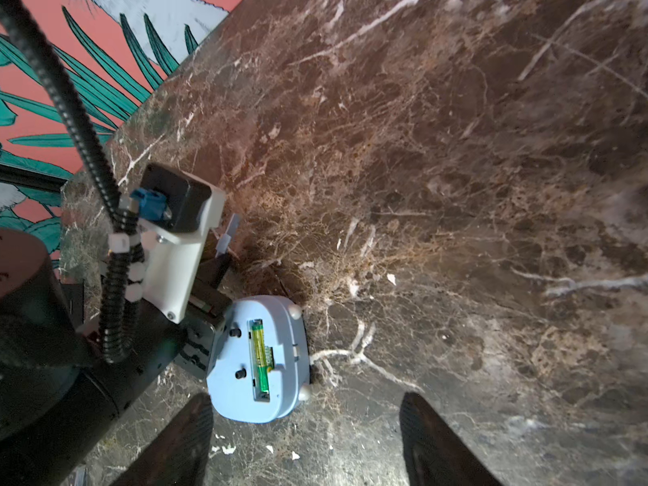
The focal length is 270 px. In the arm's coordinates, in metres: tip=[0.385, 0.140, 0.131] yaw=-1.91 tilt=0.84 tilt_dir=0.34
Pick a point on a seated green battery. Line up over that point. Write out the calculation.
Seated green battery: pixel (261, 357)
Going straight down, the gripper lands at: (401, 351)
Gap right in the picture ≈ -0.093 m
Gap up in the picture ≈ -0.007 m
Picture right, in the arm's axes = (cos(yaw), sin(yaw)) = (cos(-1.91), sin(-1.91)) = (-0.333, -0.943)
Picture up, in the arm's axes = (-sin(yaw), cos(yaw)) = (0.943, -0.333)
Move = gap right × picture right + gap up × picture up = -0.093 × (-0.333, -0.943) + (-0.007) × (0.943, -0.333) = (0.024, 0.090) m
New position = tip + move = (0.385, 0.140) + (0.024, 0.090) = (0.409, 0.230) m
Length of the move = √(0.024² + 0.090²) = 0.093 m
Lined up before the move (within 0.02 m)? 0.093 ≥ 0.02, so no
